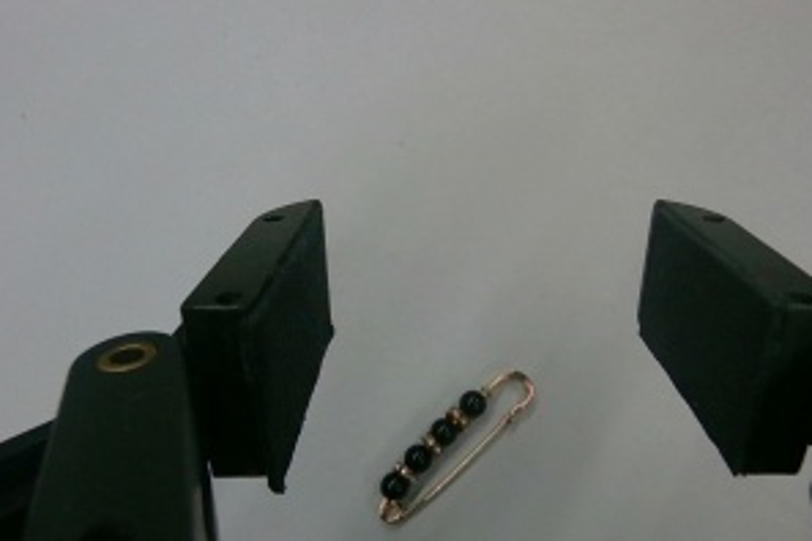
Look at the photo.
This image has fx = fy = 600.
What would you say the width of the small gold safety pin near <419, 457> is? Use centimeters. About 1.5 centimeters.
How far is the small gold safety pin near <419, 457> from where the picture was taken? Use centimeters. About 15.9 centimeters.
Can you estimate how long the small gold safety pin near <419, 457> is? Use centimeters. About 5.5 centimeters.
